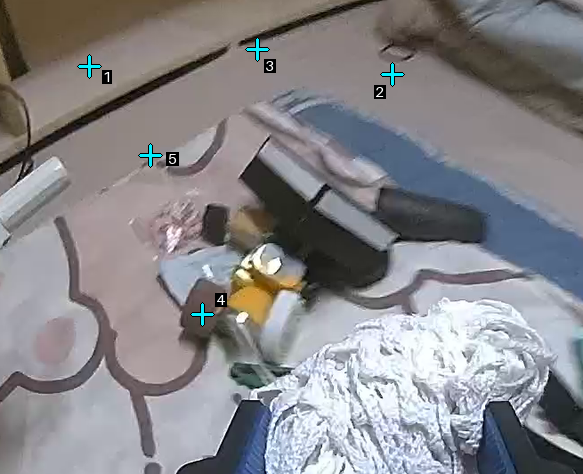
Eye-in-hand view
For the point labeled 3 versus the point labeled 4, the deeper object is the point labeled 3.
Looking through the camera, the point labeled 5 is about 64 cm away.
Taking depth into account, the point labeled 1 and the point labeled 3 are 27 cm apart.
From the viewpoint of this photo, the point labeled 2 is 76 cm away.
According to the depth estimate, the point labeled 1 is 81 cm from the camera.
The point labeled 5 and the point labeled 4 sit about 28 cm from each other.
